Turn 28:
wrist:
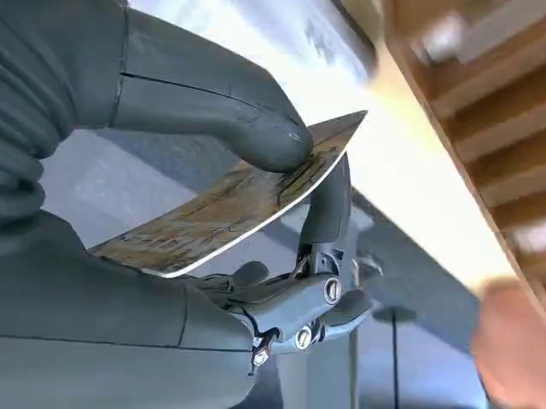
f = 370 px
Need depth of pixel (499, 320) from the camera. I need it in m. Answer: Approximately 0.425 m
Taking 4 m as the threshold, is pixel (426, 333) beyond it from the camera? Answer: No
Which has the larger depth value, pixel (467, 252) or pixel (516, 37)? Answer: Pixel (467, 252)
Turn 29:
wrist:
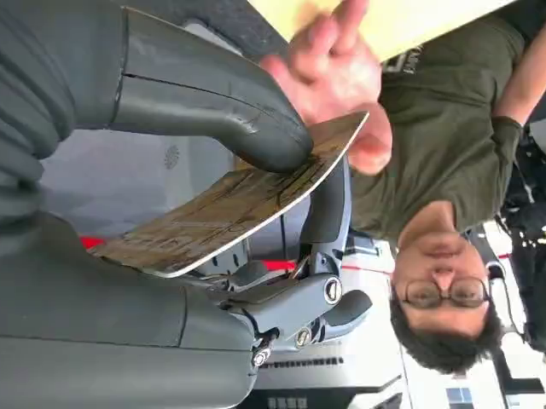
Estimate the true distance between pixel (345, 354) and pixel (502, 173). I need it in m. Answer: Approximately 4.204 m
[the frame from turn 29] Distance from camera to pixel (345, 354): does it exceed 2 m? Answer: Yes
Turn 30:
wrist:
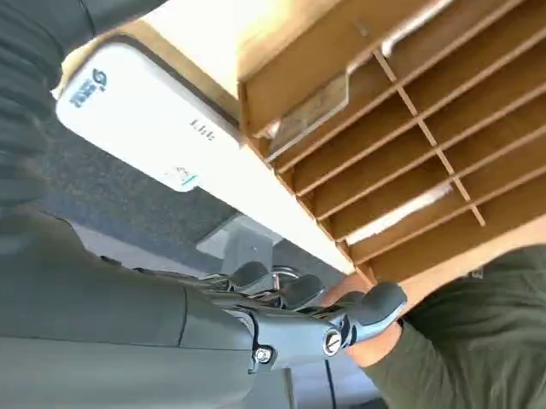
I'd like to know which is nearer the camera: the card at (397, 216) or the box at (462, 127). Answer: The box
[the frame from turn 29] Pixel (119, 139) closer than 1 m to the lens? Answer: No
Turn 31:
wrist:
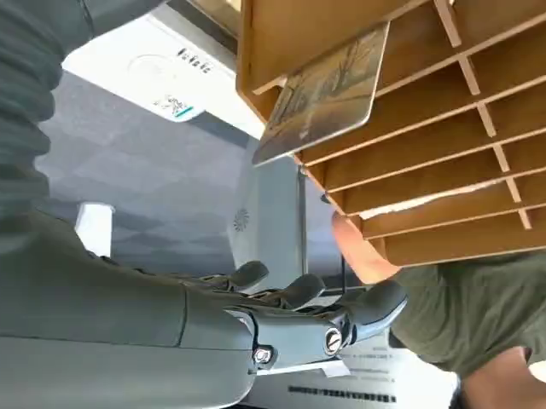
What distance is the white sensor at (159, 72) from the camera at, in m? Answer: Approximately 0.242 m
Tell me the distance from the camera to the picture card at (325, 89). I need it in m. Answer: Approximately 0.149 m
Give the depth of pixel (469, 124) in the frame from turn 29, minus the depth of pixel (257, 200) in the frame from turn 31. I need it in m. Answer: -0.662 m
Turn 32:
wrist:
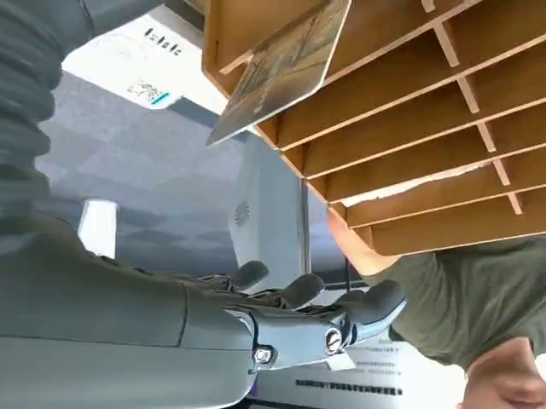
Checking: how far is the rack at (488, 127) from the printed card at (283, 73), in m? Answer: Approximately 0.109 m
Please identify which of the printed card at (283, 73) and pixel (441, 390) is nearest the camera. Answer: The printed card at (283, 73)
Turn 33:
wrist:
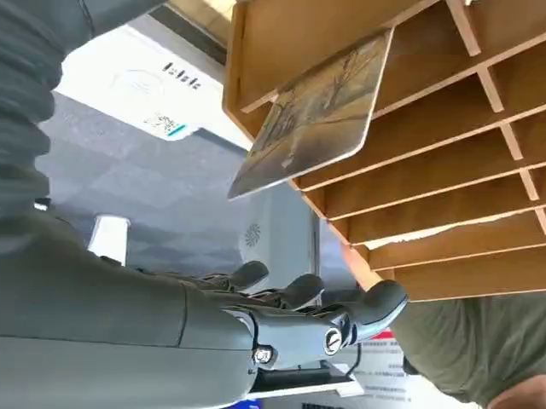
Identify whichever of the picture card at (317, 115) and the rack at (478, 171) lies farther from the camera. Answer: The rack
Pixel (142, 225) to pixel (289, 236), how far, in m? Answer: Approximately 1.810 m
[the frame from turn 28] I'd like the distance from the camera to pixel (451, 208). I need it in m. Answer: Approximately 0.328 m
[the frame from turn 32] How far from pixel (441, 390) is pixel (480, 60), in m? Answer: Approximately 4.721 m
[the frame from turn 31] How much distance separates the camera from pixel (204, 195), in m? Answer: Approximately 2.532 m
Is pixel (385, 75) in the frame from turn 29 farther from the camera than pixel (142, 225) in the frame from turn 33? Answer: No
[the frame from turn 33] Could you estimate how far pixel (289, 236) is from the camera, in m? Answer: Approximately 1.383 m
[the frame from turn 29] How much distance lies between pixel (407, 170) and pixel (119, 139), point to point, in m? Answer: Approximately 1.875 m
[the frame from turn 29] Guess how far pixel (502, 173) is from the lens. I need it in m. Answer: Approximately 0.752 m
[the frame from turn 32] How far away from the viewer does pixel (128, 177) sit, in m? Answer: Approximately 2.270 m
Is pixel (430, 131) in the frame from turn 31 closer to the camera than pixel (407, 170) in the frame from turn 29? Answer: Yes
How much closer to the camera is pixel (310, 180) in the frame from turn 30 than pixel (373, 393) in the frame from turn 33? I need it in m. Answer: 4.098 m
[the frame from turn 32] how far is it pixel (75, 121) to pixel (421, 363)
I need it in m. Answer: Approximately 4.211 m
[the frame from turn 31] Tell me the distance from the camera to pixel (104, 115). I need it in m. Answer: Approximately 1.621 m
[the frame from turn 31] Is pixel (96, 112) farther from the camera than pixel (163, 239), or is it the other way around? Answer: Pixel (163, 239)
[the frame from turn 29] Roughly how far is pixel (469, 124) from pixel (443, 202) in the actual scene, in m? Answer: Approximately 0.170 m
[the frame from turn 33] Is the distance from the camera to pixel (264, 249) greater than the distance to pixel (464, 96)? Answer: Yes
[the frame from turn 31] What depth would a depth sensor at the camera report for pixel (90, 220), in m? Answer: Approximately 2.620 m
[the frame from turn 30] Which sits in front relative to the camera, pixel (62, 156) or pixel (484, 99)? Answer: Pixel (484, 99)
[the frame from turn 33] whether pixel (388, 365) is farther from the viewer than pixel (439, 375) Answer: Yes
